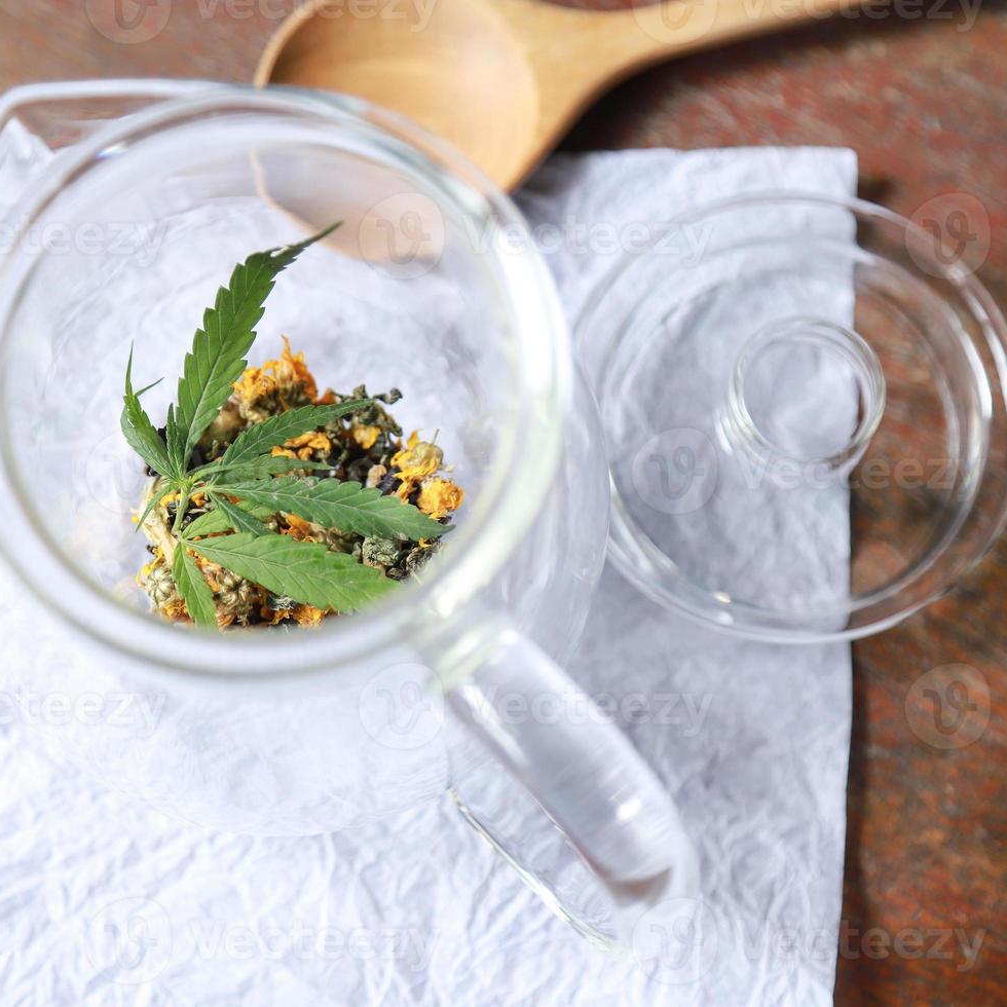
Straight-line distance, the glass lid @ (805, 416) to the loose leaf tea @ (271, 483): 13.2cm.
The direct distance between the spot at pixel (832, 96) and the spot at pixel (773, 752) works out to 14.3cm.
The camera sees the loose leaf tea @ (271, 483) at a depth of 26.8cm.
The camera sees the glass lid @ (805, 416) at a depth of 34.9cm.
